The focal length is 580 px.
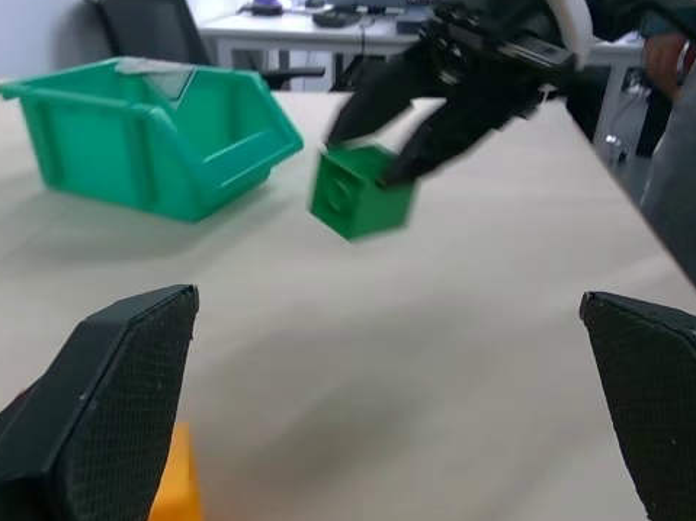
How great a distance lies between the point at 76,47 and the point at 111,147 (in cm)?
66.8

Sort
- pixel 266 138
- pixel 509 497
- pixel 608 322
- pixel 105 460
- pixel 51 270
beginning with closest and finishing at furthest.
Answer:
1. pixel 105 460
2. pixel 608 322
3. pixel 509 497
4. pixel 51 270
5. pixel 266 138

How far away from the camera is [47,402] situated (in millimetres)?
62

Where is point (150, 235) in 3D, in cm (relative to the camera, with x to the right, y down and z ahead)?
(-12.9, -1.6, 37.5)

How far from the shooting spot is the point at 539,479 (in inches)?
7.50

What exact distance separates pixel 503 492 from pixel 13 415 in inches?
6.44

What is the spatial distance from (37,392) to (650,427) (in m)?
0.079

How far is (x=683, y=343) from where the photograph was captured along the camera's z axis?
72 millimetres

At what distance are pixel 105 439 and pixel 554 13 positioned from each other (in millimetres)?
236

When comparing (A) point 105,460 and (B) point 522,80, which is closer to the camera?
(A) point 105,460

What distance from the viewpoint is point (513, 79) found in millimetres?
243

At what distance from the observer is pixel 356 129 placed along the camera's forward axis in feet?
0.889

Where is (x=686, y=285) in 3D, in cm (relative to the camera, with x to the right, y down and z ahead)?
(19.3, 1.4, 32.2)

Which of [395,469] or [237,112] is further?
[237,112]

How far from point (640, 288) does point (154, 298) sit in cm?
30.0

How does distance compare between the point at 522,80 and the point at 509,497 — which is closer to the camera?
the point at 509,497

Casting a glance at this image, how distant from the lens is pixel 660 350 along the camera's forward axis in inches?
3.04

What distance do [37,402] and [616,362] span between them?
81mm

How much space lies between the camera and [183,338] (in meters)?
0.096

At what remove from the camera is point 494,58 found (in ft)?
0.781

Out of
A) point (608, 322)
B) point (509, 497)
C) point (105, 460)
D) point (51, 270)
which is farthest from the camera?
point (51, 270)

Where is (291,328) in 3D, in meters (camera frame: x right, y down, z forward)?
(-0.026, 0.032, 0.269)

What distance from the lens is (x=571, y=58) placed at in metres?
0.228
